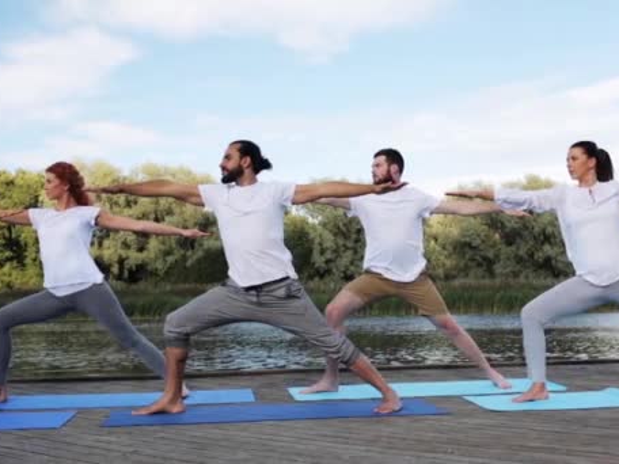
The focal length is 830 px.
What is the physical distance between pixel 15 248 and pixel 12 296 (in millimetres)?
20010

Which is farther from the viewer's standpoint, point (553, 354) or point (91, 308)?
point (553, 354)

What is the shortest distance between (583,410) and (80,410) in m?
3.16

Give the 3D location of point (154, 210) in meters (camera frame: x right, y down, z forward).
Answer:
(-6.76, -0.92, 36.55)

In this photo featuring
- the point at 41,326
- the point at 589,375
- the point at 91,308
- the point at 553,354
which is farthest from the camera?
the point at 41,326

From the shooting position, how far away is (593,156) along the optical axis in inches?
220

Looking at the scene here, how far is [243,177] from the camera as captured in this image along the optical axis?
506 cm

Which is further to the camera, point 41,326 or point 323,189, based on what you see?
point 41,326

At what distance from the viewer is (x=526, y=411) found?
5106mm

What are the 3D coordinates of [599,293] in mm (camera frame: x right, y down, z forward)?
(1923, 410, 5434)

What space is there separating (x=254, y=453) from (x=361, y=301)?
7.26ft

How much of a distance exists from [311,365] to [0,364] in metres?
5.30

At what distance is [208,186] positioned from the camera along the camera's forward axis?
5.00m

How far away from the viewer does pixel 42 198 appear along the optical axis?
38.1 m

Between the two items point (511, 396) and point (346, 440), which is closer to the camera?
point (346, 440)

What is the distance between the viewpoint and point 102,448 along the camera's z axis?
13.5 feet

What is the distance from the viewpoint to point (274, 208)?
4.93 metres

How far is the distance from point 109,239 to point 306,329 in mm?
33292

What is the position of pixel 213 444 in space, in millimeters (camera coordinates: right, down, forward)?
(-478, 1064, 4188)

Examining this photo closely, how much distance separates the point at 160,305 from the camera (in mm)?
20034

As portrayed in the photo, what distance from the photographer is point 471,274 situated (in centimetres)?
3676

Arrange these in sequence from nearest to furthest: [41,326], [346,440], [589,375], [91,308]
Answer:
[346,440] → [91,308] → [589,375] → [41,326]

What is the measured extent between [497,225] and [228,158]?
3480 cm
